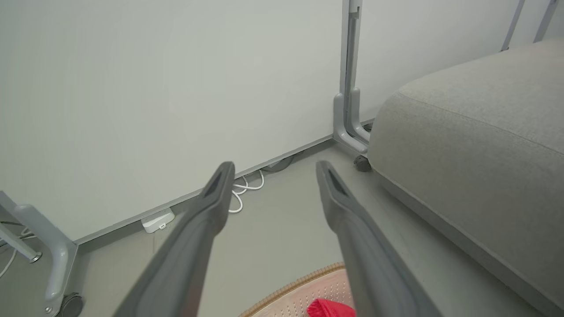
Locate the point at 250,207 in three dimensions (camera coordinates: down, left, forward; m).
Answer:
(0.185, 0.103, 0.706)

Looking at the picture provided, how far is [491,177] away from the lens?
13.72 inches

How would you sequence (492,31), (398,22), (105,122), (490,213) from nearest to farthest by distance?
(490,213), (105,122), (398,22), (492,31)

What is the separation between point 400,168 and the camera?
0.524 m

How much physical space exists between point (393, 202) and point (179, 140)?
652 mm

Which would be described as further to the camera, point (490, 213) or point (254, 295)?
point (254, 295)

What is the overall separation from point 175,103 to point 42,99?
25.6cm

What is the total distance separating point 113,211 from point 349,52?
0.874 meters

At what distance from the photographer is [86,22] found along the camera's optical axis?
1.289 ft

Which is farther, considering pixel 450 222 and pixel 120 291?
pixel 120 291

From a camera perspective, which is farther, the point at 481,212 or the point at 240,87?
the point at 240,87

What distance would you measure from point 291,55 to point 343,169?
437mm

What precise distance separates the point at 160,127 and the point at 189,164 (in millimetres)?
137

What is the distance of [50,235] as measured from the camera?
20.82 inches

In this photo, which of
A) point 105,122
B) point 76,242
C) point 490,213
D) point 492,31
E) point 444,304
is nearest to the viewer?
point 490,213

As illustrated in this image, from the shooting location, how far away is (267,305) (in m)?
0.346

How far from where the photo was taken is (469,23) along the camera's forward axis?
0.932 meters

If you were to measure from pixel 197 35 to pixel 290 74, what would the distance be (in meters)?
0.274

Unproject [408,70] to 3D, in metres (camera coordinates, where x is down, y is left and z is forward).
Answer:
(-0.339, -0.530, 0.892)

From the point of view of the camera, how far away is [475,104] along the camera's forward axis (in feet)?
1.272

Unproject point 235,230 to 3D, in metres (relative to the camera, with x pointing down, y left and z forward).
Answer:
(0.237, 0.141, 0.643)

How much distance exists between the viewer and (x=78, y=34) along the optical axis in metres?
0.395

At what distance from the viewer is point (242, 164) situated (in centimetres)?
72.4
